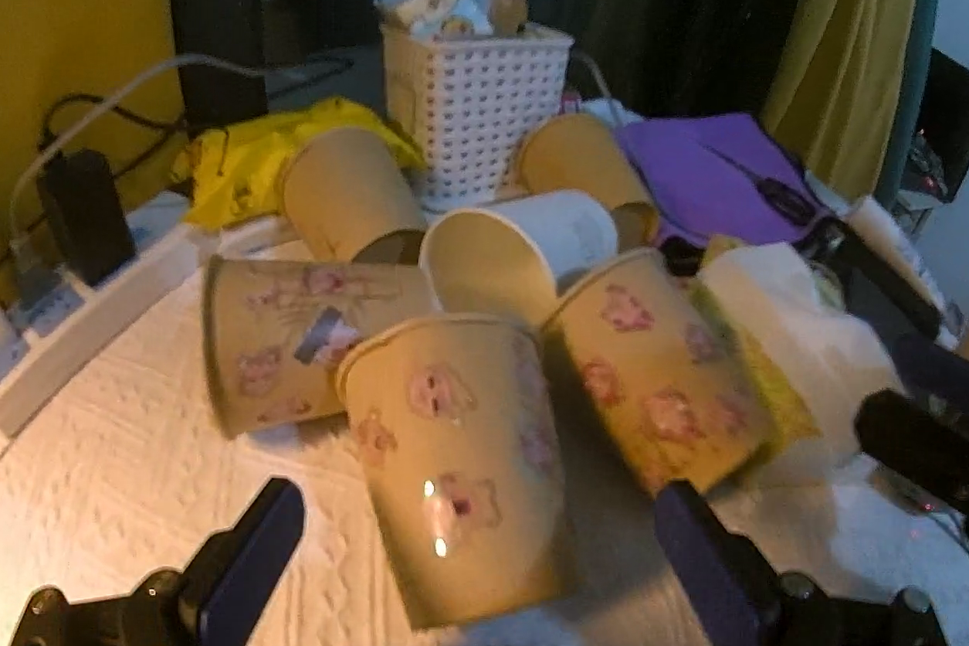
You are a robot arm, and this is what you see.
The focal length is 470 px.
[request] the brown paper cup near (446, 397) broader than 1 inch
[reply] yes
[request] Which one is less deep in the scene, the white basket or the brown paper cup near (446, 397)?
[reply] the brown paper cup
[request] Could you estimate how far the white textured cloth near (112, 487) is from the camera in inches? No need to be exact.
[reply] 6 inches
